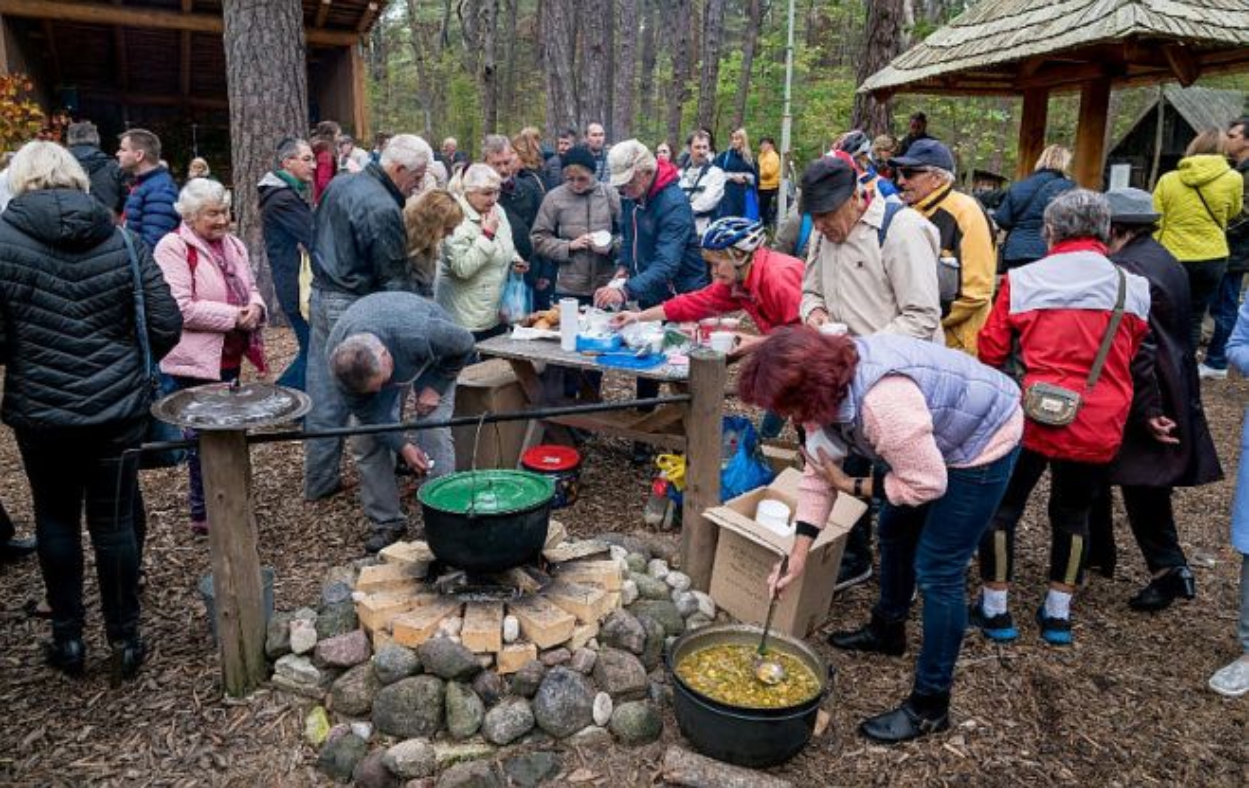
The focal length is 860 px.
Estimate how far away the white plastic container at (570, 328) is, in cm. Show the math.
Edge pixels: (568, 297), (570, 351)
Real span ≈ 30.7 cm
Span in the image = √((570 - 568)² + (351 - 297)²) = 54 px
Distance = focal length × real span / span in the image = 860 × 30.7 / 54 = 488.9 cm
